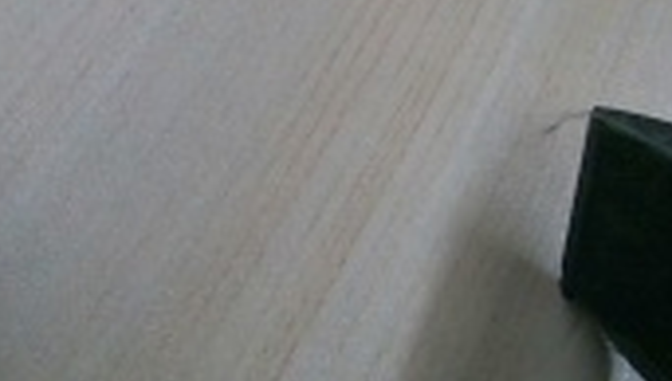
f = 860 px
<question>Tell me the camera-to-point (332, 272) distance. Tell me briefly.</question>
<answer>4.3 in or so.</answer>
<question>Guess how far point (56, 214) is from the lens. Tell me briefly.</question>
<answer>Maybe 4.1 in.</answer>
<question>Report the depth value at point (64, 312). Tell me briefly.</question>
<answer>It's about 3.9 in away.</answer>
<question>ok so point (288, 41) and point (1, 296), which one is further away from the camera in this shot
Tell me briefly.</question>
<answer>That's point (288, 41).</answer>
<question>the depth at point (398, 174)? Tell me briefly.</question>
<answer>Maybe 4.5 in.</answer>
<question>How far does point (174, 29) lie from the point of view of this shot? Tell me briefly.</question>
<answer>Close to 4.6 in.</answer>
